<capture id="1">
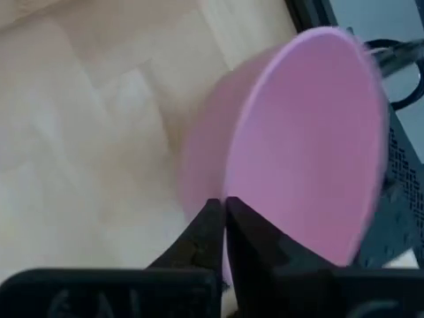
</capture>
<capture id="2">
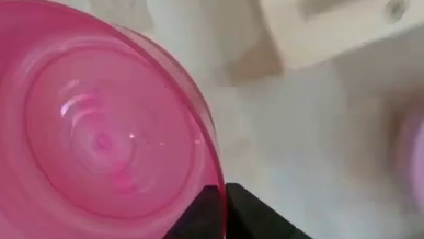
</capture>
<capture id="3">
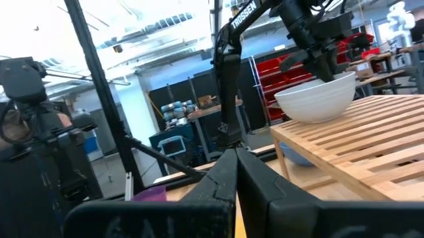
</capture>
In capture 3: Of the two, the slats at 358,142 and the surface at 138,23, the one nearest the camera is the slats at 358,142.
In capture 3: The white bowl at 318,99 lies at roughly 330 millimetres from the camera.
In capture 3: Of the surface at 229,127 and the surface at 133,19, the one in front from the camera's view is the surface at 229,127.
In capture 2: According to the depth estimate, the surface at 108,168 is 135 millimetres from the camera.
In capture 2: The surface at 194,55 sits 321 millimetres from the camera.
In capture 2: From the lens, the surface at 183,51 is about 320 millimetres away.
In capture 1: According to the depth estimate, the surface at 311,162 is 187 millimetres from the camera.
